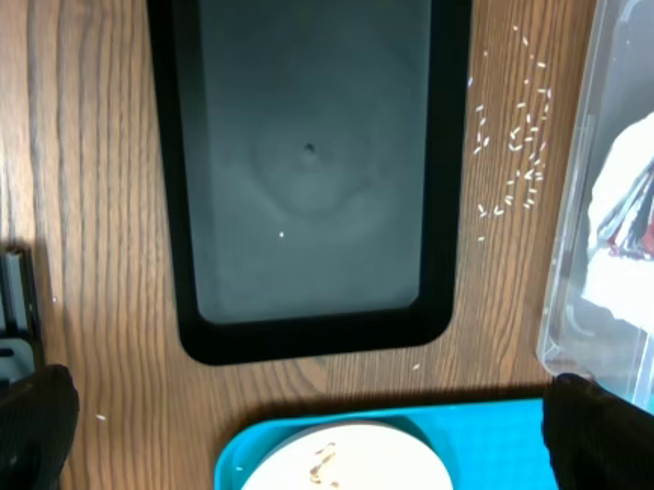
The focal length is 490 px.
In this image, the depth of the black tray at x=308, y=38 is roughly 0.316 m.
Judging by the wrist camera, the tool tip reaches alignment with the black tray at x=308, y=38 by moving up.
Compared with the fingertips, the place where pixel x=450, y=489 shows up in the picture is lower.
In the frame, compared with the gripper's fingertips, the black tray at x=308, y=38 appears higher.
